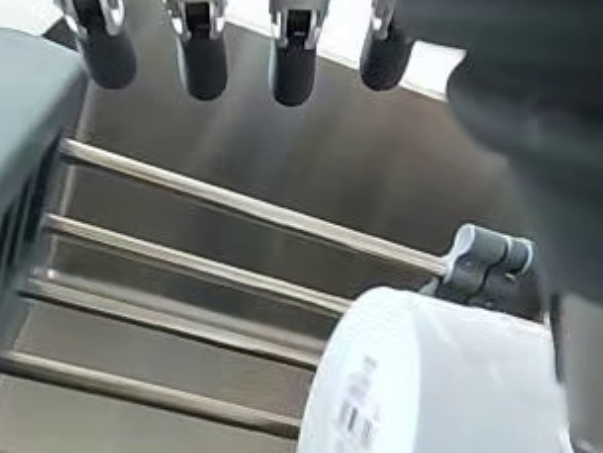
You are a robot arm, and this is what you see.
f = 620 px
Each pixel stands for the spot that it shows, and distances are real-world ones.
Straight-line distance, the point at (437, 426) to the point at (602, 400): 0.050 m.
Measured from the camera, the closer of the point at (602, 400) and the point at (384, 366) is the point at (602, 400).
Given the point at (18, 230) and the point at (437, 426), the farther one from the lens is the point at (18, 230).
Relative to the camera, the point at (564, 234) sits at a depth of 0.063 m.
